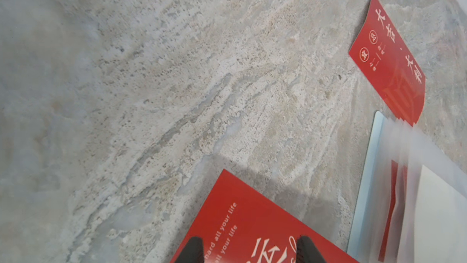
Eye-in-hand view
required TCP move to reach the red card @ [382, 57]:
right by 14.8 centimetres, up by 0.2 centimetres and forward by 21.1 centimetres
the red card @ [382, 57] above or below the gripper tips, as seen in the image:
above
